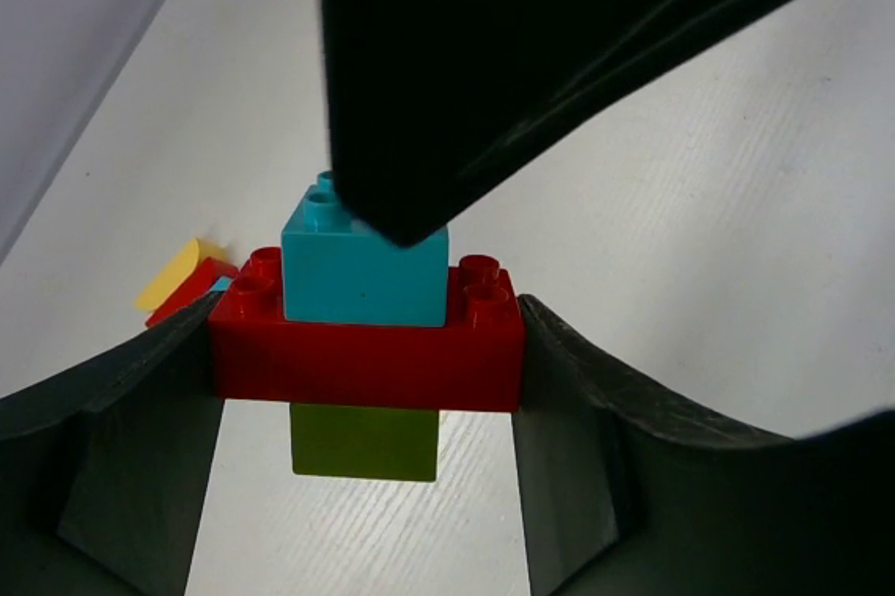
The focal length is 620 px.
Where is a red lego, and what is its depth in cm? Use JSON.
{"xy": [460, 364], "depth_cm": 12.0}
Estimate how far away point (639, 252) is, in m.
0.331
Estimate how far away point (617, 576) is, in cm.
7.4
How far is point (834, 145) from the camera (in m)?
0.309
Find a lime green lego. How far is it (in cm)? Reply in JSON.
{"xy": [351, 442], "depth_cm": 12.9}
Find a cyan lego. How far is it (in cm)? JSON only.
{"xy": [348, 275], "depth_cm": 11.5}
